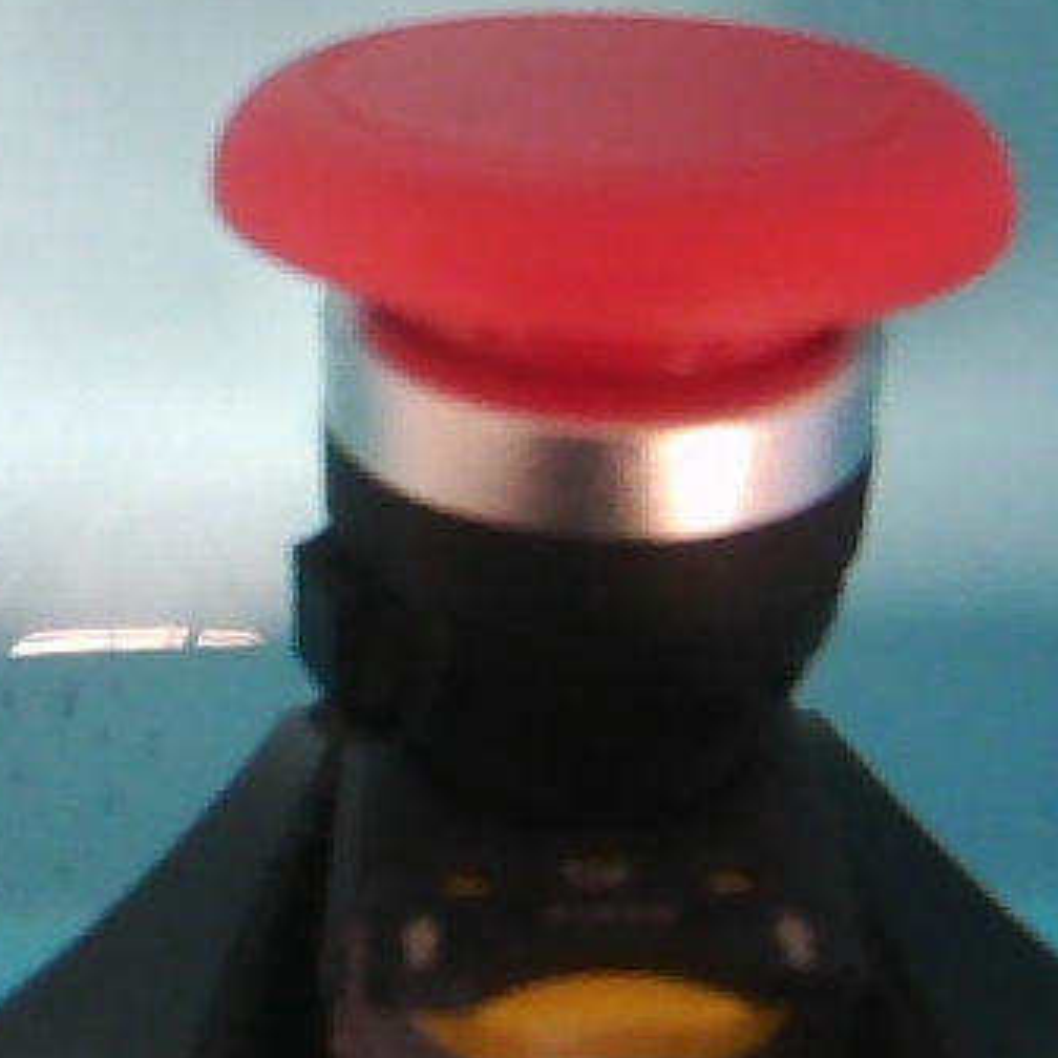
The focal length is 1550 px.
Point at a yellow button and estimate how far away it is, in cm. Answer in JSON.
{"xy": [580, 1021], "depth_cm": 8.1}
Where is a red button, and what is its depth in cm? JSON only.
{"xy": [602, 193], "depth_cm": 7.8}
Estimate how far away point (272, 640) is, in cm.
19.2
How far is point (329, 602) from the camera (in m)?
0.09
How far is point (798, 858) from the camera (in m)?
0.09
